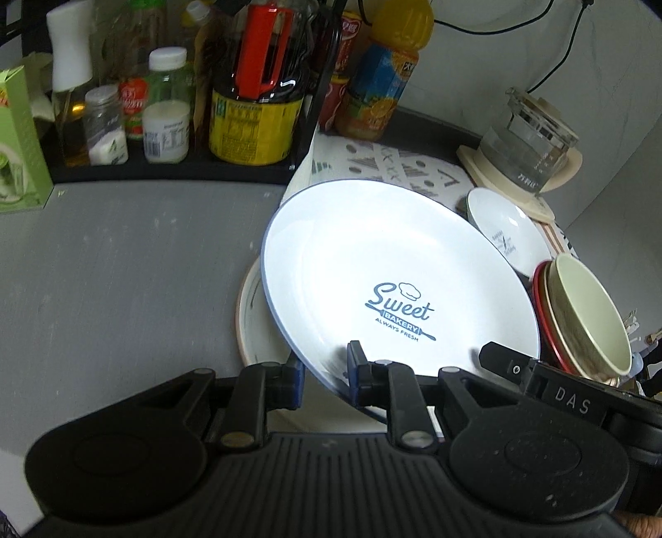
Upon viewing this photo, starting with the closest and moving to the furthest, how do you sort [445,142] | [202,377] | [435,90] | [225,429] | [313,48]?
1. [225,429]
2. [202,377]
3. [313,48]
4. [435,90]
5. [445,142]

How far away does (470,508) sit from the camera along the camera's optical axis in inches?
1.49

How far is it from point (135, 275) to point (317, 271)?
16.7cm

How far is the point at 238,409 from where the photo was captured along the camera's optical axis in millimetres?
73

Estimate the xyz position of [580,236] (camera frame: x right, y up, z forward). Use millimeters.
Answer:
(988, 160, 892)

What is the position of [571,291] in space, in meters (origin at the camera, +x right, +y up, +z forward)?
(0.296, -0.017, 0.286)

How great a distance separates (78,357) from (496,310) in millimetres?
330

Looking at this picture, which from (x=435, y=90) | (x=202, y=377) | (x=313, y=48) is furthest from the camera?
(x=435, y=90)

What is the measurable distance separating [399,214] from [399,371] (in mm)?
165

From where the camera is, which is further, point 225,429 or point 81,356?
point 81,356

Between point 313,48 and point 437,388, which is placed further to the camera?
point 313,48

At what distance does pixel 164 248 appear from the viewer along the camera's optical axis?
10.10 inches

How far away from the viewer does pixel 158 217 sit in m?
0.273

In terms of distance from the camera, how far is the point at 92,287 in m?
0.213

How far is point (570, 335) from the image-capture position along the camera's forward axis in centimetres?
20.2

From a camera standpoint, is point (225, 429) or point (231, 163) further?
point (231, 163)

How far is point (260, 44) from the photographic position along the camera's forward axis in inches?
8.07

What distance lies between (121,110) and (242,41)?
150 millimetres

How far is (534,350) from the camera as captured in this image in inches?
6.66

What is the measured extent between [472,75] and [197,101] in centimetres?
48.1

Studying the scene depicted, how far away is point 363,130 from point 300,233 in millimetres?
312

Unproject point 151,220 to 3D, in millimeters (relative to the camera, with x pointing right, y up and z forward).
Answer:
(-175, 57, 268)

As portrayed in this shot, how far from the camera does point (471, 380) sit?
9.0 cm
